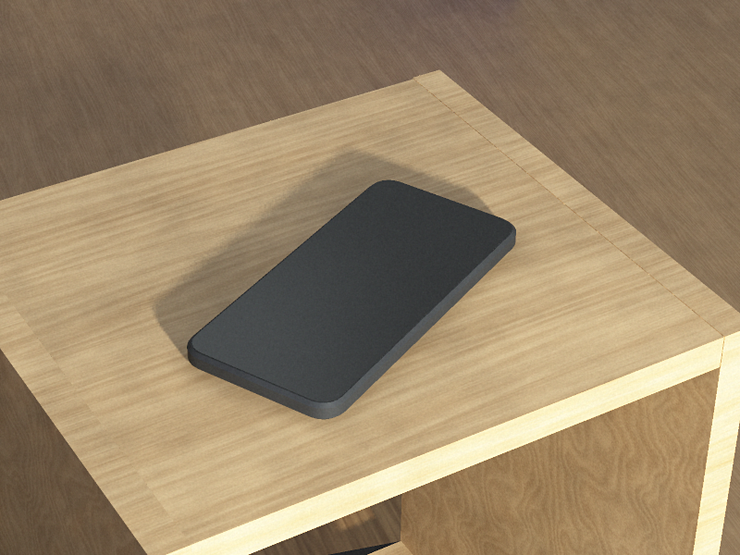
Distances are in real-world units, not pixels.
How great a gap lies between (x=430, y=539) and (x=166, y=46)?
201.8 cm

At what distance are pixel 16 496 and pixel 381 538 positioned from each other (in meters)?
0.367

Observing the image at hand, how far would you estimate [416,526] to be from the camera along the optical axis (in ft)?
3.599

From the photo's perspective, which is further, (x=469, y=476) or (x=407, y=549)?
(x=407, y=549)

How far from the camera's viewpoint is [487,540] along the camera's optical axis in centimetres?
102.3

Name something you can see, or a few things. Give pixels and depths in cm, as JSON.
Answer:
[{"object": "phone", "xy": [351, 299], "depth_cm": 78.5}]

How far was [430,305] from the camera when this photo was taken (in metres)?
0.782

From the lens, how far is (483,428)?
0.733 m

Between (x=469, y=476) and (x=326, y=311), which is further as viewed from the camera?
(x=469, y=476)

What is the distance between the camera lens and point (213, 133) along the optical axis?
2805mm

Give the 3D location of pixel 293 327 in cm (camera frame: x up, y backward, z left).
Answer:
(-2.0, -76.9, 3.0)

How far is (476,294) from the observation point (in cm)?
80.2

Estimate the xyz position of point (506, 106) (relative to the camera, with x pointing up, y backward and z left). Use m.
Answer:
(0.251, -2.874, -0.200)

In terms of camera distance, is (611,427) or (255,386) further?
(611,427)

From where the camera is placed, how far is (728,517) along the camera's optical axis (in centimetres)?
216.5

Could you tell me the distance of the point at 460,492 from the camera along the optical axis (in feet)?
3.395

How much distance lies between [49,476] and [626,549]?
28.3 centimetres

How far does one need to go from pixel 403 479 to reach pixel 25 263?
0.199 meters
